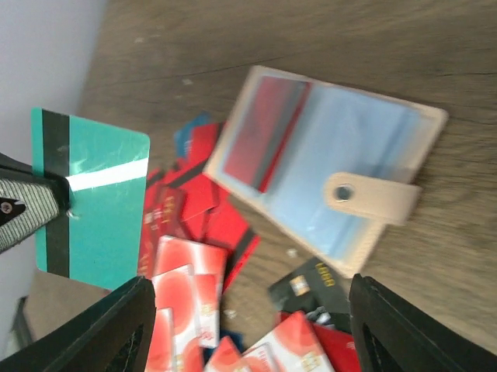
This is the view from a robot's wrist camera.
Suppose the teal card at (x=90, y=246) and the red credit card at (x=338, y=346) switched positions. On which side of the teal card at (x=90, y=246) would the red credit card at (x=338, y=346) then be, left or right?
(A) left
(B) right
(A) left
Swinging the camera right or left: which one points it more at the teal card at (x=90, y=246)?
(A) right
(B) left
(B) left
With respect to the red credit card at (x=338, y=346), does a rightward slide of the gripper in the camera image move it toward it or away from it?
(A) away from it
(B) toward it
(B) toward it
